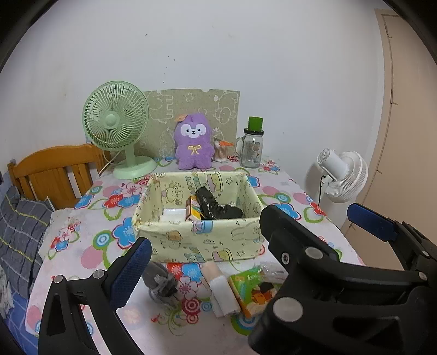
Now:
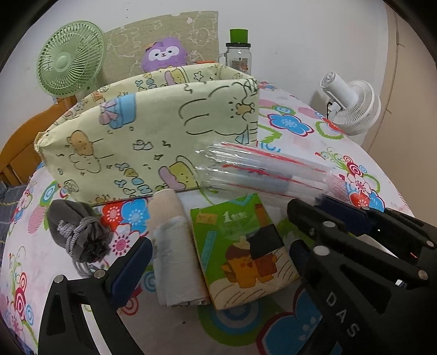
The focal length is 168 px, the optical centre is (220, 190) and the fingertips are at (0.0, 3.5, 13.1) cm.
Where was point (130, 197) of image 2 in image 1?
[189, 262]
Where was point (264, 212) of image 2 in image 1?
[265, 274]
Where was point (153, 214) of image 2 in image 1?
[206, 274]
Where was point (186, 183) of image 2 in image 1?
[223, 259]
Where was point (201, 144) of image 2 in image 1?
[237, 243]
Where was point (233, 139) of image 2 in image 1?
[252, 241]
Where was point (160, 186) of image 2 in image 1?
[209, 259]
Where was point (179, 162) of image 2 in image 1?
[224, 250]
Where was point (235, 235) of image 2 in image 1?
[253, 284]
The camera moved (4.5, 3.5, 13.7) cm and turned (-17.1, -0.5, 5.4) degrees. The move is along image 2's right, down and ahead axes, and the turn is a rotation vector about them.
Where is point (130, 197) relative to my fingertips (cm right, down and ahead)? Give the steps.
In image 1: (189, 262)
Lens distortion: too large to triangulate
Depth ≈ 14.6 cm
Right of the camera ≈ -8.6 cm
Down from the camera ≈ 0.7 cm
Offset = (right, down, depth) − fingertips = (-8.6, 0.7, 14.6) − (0.0, 3.5, 13.1) = (-8.6, -2.8, 1.5) cm
Is that point where the fingertips would close? no
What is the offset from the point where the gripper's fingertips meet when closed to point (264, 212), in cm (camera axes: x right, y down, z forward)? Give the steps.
In image 1: (265, 274)
Lens distortion: too large to triangulate
Depth ≈ 11.2 cm
Right of the camera ≈ 3.1 cm
Down from the camera ≈ 1.5 cm
Offset = (right, down, depth) − fingertips = (3.1, 1.5, 11.2) − (0.0, 3.5, 13.1) = (3.1, -2.0, -1.9) cm
Is that point where the fingertips would close? no
